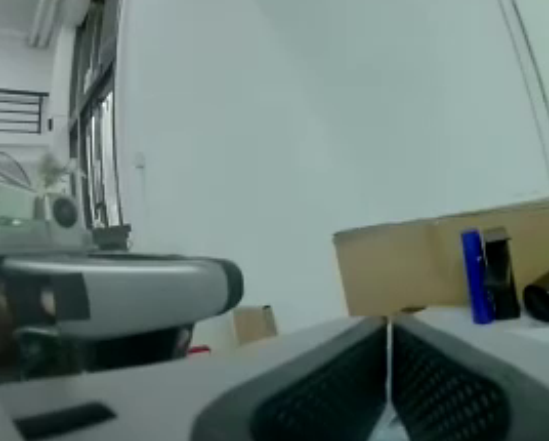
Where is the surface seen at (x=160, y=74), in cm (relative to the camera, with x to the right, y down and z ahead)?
(-61.2, -70.0, 152.3)

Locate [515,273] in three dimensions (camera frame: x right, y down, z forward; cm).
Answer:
(46.4, 12.9, 49.5)

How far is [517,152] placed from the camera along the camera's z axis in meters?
0.480

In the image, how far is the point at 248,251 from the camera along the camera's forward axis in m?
1.145

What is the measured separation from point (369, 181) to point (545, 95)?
461mm

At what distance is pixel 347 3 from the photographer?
0.713 meters

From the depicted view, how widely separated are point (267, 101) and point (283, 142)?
0.515ft

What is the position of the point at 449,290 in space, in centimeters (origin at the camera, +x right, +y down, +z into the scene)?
(37.3, 17.0, 61.3)

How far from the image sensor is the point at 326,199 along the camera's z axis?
86.0 cm

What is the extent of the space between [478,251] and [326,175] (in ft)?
1.565

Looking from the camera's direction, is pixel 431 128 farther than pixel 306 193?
No

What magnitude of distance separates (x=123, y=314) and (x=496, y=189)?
65.4 cm

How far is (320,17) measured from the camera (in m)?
0.785

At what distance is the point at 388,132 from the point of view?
0.690 metres

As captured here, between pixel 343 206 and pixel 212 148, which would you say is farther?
pixel 212 148

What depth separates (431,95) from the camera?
0.595m

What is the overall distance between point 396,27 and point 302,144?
16.60 inches

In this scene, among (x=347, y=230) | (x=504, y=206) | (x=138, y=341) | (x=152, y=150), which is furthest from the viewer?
(x=152, y=150)

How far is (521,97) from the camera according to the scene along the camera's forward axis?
45.1cm

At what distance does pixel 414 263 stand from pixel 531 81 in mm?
488

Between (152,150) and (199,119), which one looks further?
(152,150)

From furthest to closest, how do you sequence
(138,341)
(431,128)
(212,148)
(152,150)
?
(152,150), (212,148), (431,128), (138,341)

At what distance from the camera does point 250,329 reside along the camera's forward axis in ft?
3.785
